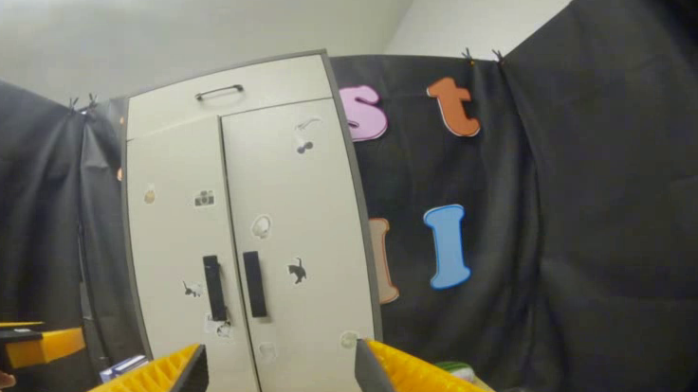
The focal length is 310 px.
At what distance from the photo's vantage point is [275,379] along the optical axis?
0.500 m

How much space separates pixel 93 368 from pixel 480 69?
212.1 centimetres

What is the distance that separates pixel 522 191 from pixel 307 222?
0.928 m

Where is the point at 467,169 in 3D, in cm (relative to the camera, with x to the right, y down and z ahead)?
(44.4, -11.4, 107.5)

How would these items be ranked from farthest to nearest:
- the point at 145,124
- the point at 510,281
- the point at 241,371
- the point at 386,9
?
the point at 386,9, the point at 510,281, the point at 145,124, the point at 241,371

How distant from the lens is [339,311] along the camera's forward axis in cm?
54.7

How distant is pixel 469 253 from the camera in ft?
3.346

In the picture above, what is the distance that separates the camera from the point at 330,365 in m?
0.517

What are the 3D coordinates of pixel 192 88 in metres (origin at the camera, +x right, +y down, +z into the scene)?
(-0.366, -0.314, 0.638)

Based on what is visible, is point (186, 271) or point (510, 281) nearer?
point (186, 271)

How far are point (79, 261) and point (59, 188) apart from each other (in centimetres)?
30.4

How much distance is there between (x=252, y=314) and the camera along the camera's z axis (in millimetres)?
523

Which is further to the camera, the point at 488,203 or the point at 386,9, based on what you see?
the point at 386,9

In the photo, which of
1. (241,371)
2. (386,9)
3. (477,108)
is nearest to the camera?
(241,371)

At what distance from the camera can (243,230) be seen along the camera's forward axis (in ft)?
1.867

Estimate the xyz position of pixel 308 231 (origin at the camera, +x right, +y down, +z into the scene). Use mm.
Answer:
(-77, 78, 579)

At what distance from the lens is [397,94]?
1.101 meters

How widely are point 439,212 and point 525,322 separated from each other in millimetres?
667

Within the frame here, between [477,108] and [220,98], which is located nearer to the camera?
[220,98]

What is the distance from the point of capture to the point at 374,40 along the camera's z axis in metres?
2.555

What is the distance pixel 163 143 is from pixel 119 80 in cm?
203.0

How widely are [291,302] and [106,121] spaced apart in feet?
3.394

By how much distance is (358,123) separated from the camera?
102.6 cm
